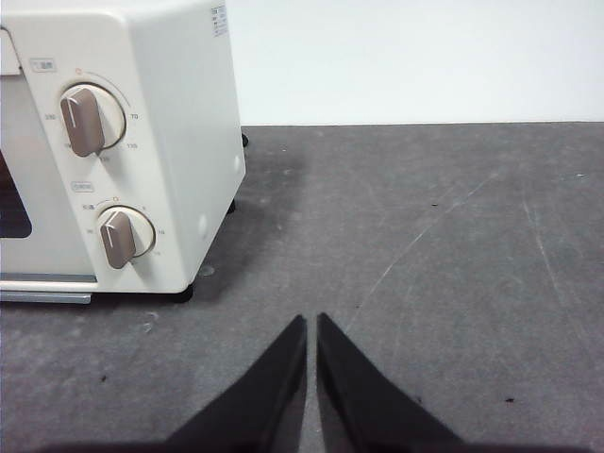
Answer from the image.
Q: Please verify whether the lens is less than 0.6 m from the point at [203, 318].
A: yep
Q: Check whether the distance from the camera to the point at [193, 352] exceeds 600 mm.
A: nope
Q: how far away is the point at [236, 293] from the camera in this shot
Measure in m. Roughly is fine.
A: About 0.34 m from the camera.
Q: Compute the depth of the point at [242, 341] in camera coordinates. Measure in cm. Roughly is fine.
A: That's 29 cm.
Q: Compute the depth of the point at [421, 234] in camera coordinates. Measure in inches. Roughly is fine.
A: Around 16 in.
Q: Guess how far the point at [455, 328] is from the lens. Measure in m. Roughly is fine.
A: Estimated at 0.30 m.
